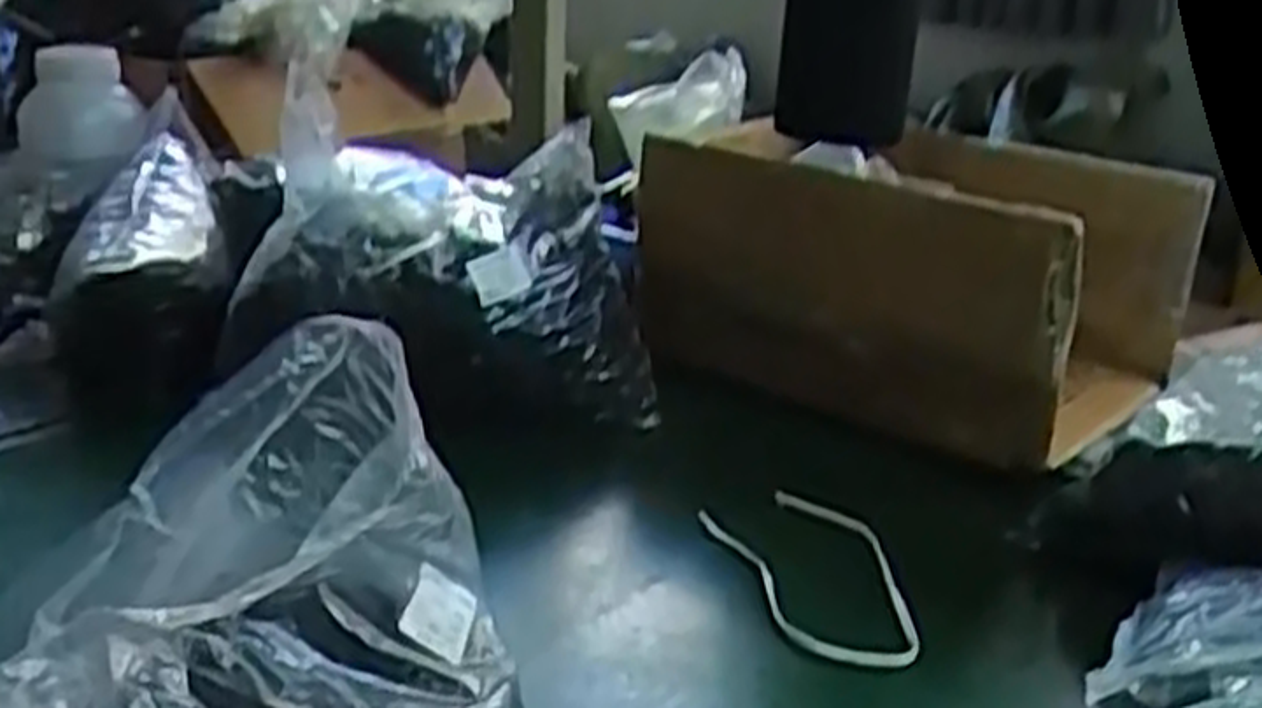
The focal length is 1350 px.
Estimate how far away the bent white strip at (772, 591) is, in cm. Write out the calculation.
Opposite edges: (774, 491), (908, 667)
Actual size: about 12.1 cm
Size in the image = sqrt((908 - 774)^2 + (667 - 491)^2) = 221 px
Distance from the camera = focal length * actual size / size in the image = 1350 * 12.1 / 221 = 73.9 cm
